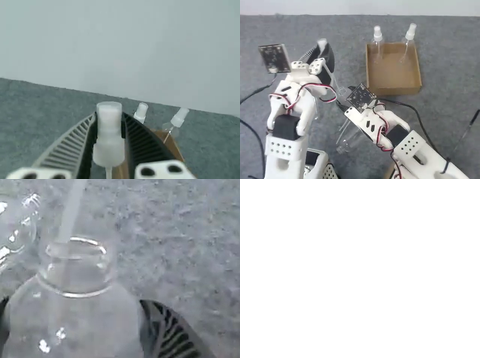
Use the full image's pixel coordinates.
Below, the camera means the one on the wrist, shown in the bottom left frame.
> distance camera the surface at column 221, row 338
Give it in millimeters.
280 millimeters
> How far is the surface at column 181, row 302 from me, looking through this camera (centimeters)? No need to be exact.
29 centimeters
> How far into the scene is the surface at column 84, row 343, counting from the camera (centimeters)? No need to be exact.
12 centimeters
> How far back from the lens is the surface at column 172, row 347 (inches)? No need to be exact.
4 inches
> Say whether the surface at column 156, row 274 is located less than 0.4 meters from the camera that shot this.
yes
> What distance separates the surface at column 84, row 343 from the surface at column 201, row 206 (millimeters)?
254 millimeters
